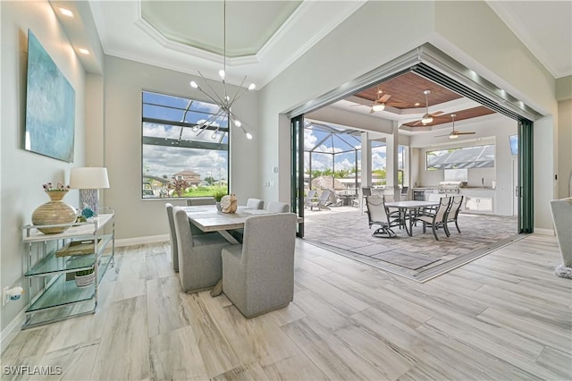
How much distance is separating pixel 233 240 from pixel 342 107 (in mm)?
5828

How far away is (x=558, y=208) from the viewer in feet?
9.68

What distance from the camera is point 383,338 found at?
168 centimetres

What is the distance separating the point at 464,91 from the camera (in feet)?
11.9

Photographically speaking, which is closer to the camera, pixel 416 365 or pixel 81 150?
pixel 416 365

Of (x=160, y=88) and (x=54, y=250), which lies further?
(x=160, y=88)

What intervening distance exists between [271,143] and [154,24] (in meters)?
2.77

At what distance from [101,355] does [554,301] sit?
3.77 metres

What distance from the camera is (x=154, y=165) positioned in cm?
469

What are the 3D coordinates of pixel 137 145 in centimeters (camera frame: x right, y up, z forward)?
(-280, 85, 438)

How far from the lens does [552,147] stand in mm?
5039

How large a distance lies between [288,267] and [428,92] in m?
6.02

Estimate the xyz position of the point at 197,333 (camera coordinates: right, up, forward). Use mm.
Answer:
(-658, -1066, 1745)

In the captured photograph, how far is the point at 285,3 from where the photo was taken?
3.21 metres

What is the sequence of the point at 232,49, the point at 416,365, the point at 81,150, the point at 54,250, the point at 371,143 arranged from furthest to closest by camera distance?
the point at 371,143 > the point at 232,49 > the point at 81,150 > the point at 54,250 > the point at 416,365

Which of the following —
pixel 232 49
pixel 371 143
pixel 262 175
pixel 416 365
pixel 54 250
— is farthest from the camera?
pixel 371 143

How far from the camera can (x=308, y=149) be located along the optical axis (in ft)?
37.5

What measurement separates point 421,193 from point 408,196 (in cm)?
96

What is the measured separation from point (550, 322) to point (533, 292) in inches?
26.6

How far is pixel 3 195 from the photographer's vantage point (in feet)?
5.39

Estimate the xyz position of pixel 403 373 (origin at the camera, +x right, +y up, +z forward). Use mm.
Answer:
(684, -1064, 1358)

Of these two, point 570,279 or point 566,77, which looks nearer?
point 570,279

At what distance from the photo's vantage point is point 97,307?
2117 millimetres
